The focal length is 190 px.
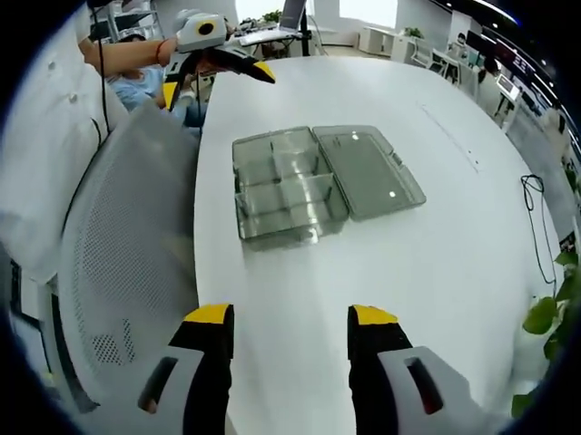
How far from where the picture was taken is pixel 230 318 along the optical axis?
3.48 inches

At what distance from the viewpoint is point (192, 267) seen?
23.2 cm

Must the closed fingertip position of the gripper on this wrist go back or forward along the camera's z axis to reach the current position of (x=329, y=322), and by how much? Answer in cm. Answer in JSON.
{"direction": "forward", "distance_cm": 5.4}

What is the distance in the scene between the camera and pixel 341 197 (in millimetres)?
204

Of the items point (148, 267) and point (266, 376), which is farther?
point (148, 267)

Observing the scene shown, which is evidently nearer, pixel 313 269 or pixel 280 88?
pixel 313 269

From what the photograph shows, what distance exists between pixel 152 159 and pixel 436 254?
0.441m

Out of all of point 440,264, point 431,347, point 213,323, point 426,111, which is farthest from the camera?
point 426,111

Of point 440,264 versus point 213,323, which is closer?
point 213,323

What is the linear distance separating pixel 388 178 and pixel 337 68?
1.771 feet

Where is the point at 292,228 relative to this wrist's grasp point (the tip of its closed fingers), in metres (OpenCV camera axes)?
(-0.003, -0.055, 0.056)

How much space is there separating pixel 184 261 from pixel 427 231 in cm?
33.2

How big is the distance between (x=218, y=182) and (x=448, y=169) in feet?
1.351

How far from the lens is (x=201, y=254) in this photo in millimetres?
223

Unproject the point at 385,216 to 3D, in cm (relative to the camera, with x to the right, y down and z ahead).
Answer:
(12.3, -0.7, 23.1)

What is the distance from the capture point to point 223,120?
0.360m

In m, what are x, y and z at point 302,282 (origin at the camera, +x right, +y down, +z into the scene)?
(0.012, 0.067, 0.202)

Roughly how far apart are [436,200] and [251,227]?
27.8cm

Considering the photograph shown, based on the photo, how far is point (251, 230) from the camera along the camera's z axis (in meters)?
0.233

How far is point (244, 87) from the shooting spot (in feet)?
1.462

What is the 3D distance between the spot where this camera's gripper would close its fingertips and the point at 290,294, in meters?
0.074

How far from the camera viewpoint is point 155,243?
20.5 centimetres

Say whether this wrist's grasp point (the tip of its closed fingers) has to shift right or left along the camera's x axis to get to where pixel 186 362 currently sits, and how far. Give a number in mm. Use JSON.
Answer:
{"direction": "left", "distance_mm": 43}

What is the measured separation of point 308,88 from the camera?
1.345ft

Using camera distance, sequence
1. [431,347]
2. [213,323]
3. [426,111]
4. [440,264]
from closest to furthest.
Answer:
1. [213,323]
2. [431,347]
3. [440,264]
4. [426,111]

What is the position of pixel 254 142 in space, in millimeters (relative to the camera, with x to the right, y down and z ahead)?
(-53, -114, 257)

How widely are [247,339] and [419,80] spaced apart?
972 mm
